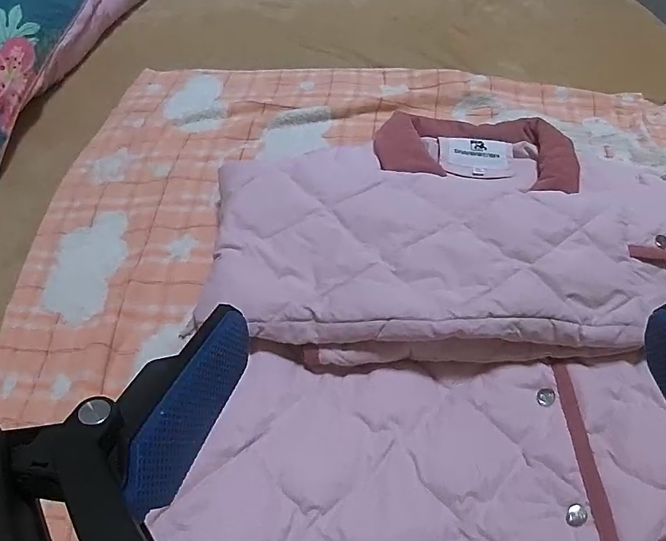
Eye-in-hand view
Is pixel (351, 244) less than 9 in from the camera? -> no
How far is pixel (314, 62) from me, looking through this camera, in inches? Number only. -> 28.4
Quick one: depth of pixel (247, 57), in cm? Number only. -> 73.7
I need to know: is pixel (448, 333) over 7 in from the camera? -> yes
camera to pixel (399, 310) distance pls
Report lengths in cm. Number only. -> 33.5
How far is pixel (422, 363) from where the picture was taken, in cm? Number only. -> 35.7
